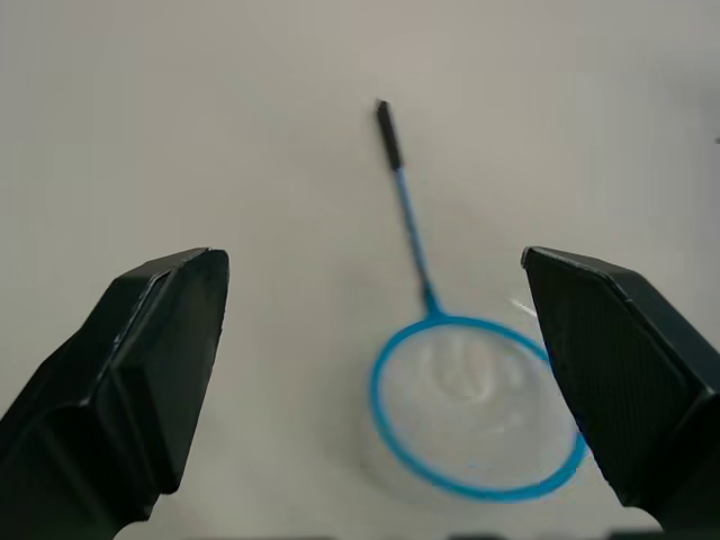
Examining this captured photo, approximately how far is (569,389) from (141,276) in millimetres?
77

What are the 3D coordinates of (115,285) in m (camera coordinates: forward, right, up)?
(0.069, -0.038, -0.003)

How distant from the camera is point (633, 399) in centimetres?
6.4

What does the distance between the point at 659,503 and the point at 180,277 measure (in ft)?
0.26

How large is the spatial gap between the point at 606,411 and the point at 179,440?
68 mm

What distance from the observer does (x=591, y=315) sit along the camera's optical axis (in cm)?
7.3

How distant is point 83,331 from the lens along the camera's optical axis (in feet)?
0.20

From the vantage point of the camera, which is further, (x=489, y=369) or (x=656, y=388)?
(x=489, y=369)

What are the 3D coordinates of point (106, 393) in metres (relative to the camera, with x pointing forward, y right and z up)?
(0.055, -0.032, -0.016)

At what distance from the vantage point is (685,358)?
0.06 m

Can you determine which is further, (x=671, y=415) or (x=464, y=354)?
(x=464, y=354)

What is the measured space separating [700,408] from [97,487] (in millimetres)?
79

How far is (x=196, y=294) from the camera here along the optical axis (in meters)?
0.08

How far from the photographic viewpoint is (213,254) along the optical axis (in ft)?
0.30

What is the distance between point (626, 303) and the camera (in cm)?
6.5

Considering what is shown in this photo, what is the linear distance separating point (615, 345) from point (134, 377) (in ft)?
0.23

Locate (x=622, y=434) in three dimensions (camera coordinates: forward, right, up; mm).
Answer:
(66, 40, -25)

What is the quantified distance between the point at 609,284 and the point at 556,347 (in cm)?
2.0

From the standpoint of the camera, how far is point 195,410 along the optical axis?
3.05 inches

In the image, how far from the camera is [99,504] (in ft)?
0.20
